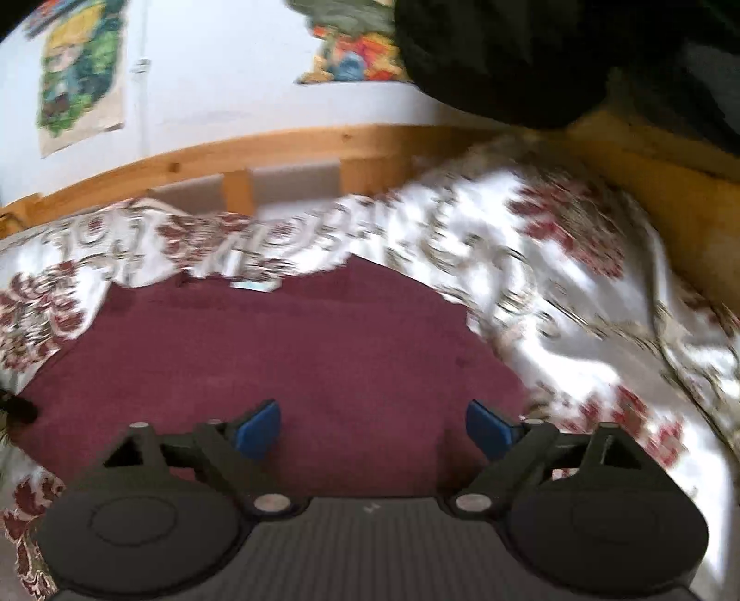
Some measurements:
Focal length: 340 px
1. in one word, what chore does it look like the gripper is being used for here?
folding
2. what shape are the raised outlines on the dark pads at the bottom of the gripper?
they look like ovals.
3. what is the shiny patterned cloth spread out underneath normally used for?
it's normally used to cover a bed or other furniture and make it look nice.
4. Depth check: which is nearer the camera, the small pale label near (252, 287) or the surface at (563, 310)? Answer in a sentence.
Between the surface at (563, 310) and the small pale label near (252, 287), the nearer to the camera turns out to be the surface at (563, 310).
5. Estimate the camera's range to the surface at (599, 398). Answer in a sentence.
The picture puts the surface at (599, 398) at a depth of 18.4 cm.
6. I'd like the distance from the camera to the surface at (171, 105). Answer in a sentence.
The depth of the surface at (171, 105) is 44.6 cm.
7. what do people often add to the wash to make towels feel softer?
fabric softener
